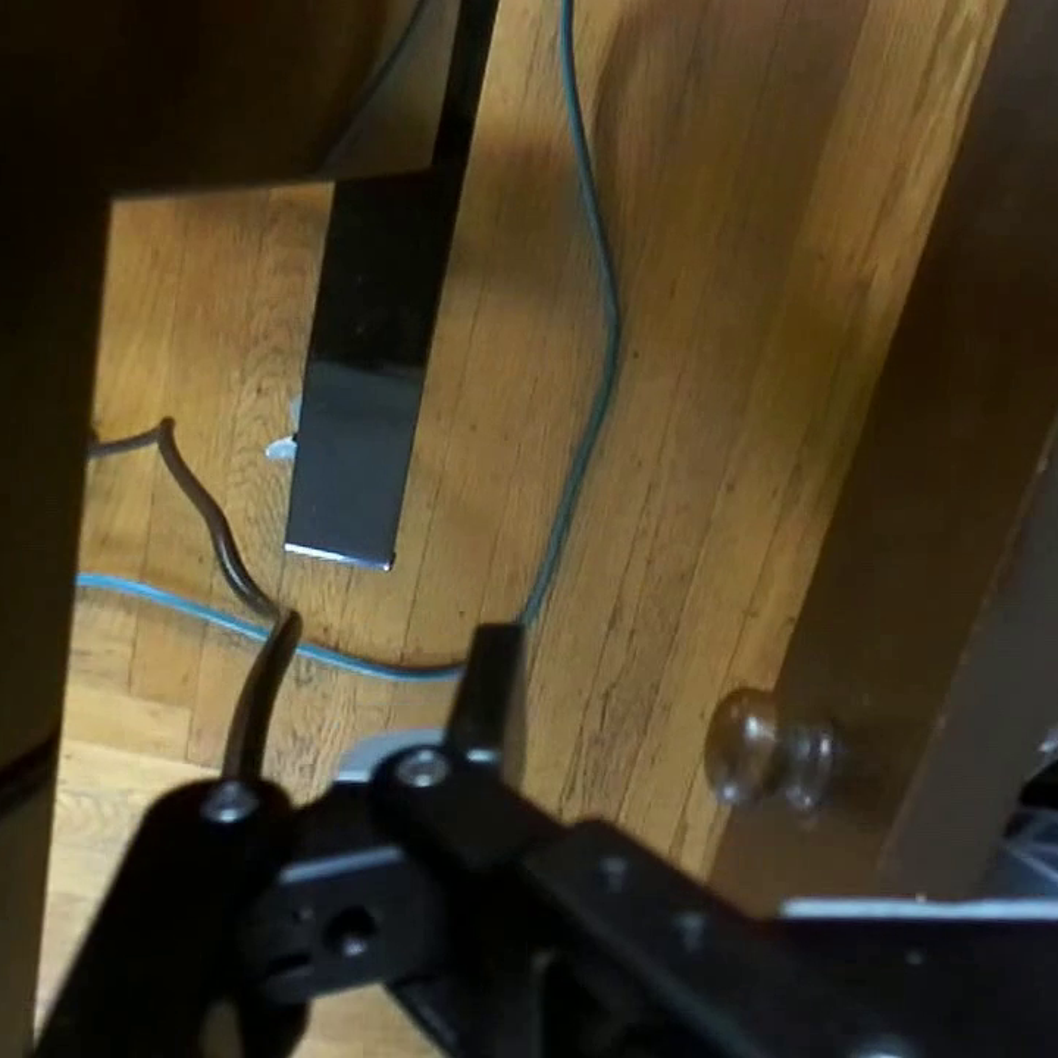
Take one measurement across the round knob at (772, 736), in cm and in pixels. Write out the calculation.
Actual size: about 2.1 cm
Opposite edges: (767, 795), (775, 702)
Size in the image = sqrt((775 - 767)^2 + (795 - 702)^2) = 93 px
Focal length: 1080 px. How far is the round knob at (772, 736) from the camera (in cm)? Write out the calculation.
Distance from the camera = focal length * actual size / size in the image = 1080 * 2.1 / 93 = 24.4 cm
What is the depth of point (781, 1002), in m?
0.074
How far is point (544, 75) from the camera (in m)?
0.736
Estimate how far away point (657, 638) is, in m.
0.883
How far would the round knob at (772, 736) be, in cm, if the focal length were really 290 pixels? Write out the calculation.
Distance from the camera = focal length * actual size / size in the image = 290 * 2.1 / 93 = 6.5 cm
